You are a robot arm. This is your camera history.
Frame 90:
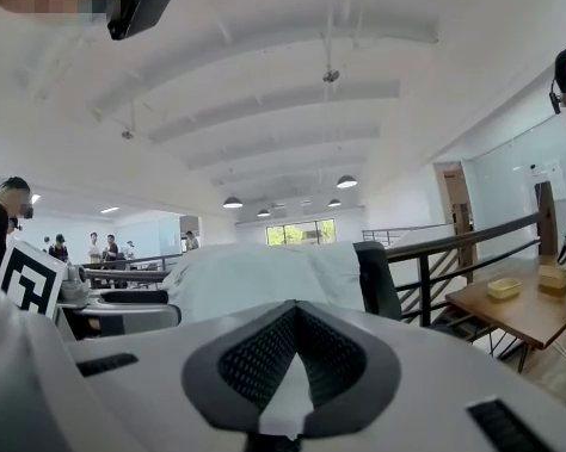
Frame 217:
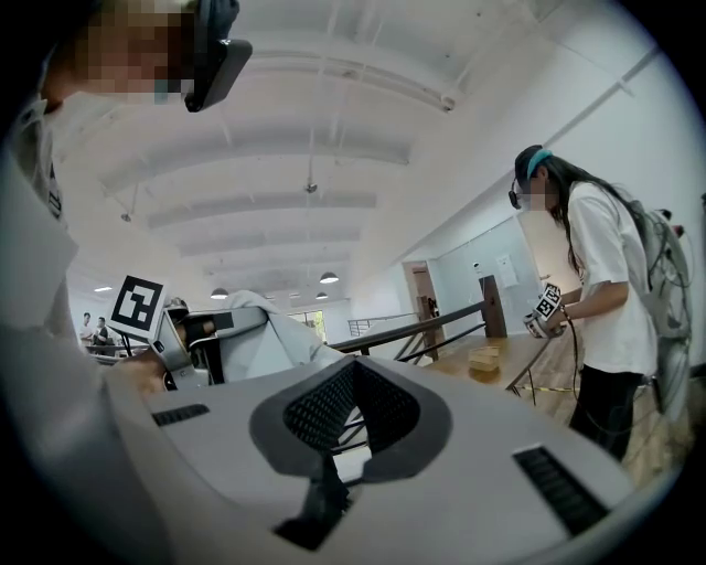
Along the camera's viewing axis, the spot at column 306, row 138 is 208cm out.
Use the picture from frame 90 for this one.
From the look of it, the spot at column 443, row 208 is 326cm from the camera.
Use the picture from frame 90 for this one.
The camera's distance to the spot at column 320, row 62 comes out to 232cm.
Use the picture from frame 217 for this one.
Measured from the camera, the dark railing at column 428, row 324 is 140cm away.
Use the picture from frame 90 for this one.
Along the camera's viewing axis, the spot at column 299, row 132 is 445cm out.
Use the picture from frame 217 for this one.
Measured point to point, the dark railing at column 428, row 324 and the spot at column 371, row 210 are 378cm apart.
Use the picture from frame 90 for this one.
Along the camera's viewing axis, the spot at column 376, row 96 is 292cm out.
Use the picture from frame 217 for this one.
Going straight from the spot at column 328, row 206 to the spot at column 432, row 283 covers 381cm.
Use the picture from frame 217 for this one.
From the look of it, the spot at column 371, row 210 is 439cm from the camera.
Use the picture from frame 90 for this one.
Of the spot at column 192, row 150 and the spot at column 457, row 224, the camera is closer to the spot at column 457, row 224.
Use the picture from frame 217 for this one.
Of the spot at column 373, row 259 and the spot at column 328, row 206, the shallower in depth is the spot at column 328, row 206.
